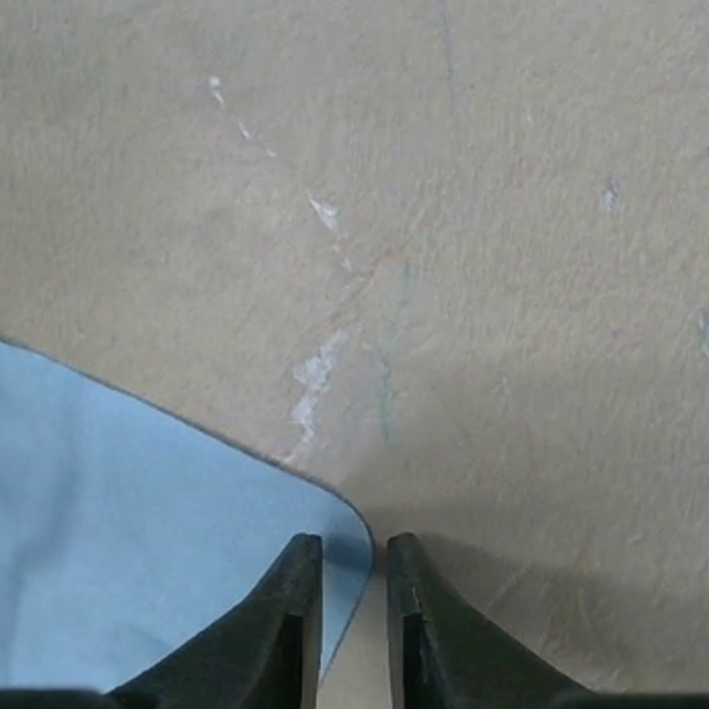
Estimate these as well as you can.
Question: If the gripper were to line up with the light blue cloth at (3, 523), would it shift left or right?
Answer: Left

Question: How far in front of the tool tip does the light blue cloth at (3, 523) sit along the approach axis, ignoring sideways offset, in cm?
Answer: Around 1.9 cm

